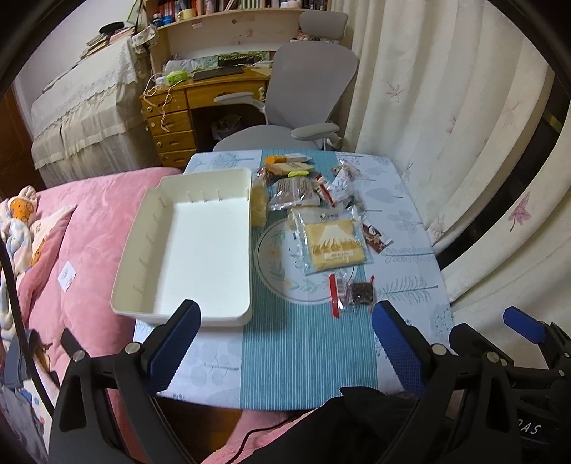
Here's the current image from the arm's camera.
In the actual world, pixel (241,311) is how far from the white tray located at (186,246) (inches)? Around 7 inches.
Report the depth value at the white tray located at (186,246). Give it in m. Roughly 0.44 meters.
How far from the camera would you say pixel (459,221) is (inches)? I'd estimate 14 inches.
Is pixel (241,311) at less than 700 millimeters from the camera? yes
